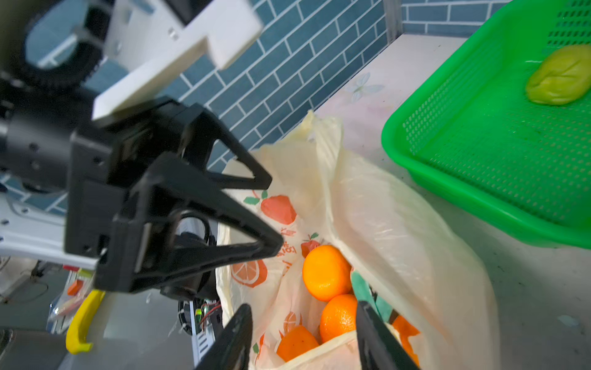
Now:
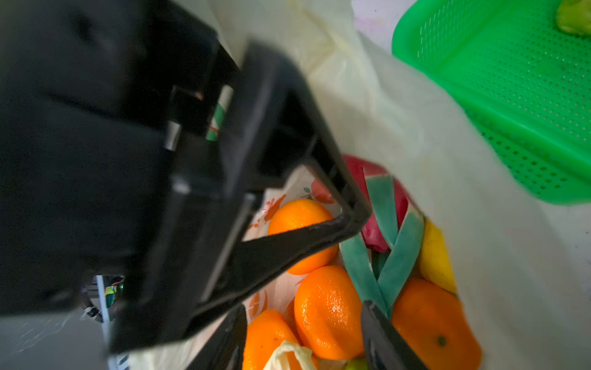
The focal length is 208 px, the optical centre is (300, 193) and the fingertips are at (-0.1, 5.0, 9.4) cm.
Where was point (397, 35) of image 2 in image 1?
[386, 129]
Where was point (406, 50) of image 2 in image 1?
[390, 142]
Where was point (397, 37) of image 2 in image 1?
[386, 131]
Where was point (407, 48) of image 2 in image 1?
[392, 140]
